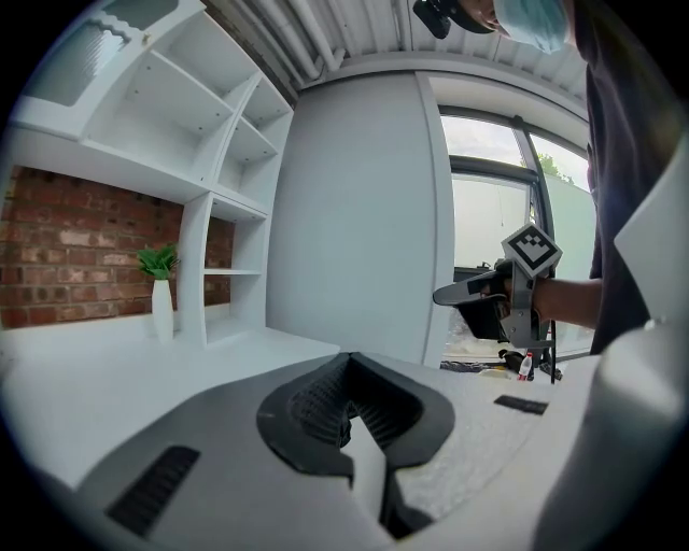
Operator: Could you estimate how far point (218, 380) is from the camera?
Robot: 12.2 in
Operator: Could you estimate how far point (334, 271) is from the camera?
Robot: 38.0 in
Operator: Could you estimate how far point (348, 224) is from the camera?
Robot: 37.2 in
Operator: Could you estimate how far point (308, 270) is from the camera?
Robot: 40.0 in
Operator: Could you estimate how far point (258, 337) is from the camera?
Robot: 23.6 in
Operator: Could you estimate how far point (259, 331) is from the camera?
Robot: 25.6 in
